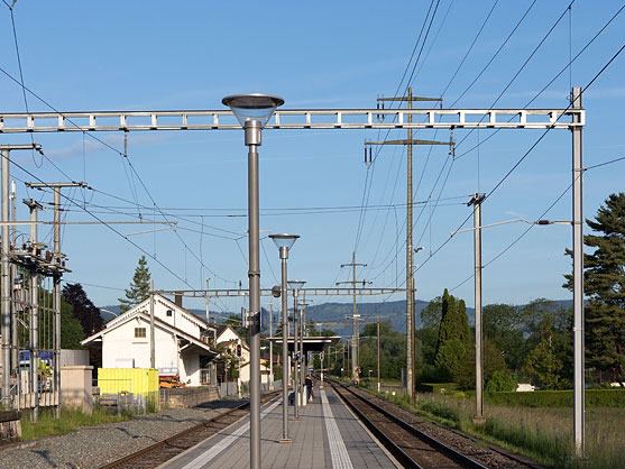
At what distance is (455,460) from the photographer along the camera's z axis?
68.7ft

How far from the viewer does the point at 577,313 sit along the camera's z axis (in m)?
20.1

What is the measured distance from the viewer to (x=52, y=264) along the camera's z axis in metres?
31.5

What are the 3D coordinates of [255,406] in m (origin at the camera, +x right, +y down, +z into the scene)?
(-0.79, 2.38, 13.27)

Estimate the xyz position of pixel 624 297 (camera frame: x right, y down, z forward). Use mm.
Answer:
(25068, 5095, 75941)

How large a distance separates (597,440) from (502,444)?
17.7 ft

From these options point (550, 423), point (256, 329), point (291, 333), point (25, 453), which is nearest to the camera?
point (256, 329)

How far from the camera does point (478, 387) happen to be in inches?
1383

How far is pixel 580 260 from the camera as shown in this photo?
19.9 meters

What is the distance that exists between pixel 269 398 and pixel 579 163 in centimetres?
5362

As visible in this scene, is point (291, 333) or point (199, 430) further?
point (291, 333)

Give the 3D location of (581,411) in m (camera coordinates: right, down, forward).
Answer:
(5.52, 3.62, 19.38)

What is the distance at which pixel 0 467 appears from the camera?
1914 cm

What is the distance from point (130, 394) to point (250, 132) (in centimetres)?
3039

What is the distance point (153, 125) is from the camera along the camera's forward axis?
1843cm

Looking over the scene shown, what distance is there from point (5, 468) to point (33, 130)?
260 inches

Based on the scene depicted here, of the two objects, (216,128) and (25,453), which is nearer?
(216,128)

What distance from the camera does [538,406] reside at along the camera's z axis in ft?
194

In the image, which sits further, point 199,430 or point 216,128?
point 199,430

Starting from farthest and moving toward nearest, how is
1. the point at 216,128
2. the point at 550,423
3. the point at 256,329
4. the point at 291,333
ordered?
the point at 291,333 > the point at 550,423 > the point at 216,128 > the point at 256,329

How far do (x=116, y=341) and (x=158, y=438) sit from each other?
4712 cm

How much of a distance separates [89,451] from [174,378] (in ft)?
144

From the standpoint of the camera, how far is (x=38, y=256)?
29.9m
